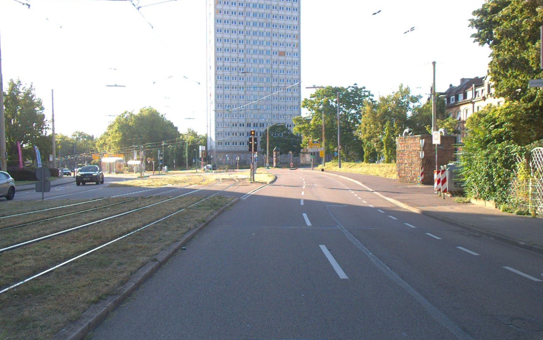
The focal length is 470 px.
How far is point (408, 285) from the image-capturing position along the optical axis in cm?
643

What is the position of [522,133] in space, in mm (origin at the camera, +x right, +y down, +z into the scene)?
(10301, -1427, 19027)

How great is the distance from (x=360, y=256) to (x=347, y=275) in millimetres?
1590

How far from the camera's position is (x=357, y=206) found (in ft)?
62.1

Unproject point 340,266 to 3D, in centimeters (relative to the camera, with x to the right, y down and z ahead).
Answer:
(112, 150, 760)

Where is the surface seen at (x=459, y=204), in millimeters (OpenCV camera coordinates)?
(7490, 1308, 18517)

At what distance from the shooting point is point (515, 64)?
19.3 m

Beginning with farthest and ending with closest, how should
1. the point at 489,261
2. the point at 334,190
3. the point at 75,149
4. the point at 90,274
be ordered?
the point at 75,149
the point at 334,190
the point at 489,261
the point at 90,274

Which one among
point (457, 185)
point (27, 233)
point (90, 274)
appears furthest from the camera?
point (457, 185)

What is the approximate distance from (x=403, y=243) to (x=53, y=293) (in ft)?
23.5

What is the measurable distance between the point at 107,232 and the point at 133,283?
4537 millimetres

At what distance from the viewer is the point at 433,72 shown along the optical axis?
4095 cm

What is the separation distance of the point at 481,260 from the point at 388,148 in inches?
2158

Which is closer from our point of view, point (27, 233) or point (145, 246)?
point (145, 246)

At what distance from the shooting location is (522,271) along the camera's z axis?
24.4 ft

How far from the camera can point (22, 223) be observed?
40.5ft

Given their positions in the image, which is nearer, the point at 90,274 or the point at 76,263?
the point at 90,274

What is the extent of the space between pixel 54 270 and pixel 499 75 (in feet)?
70.9

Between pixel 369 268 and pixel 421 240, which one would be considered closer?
pixel 369 268

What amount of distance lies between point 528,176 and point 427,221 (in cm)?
380

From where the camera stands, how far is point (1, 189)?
2267cm

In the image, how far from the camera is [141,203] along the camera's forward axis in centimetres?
1869

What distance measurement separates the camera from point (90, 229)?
10767 millimetres
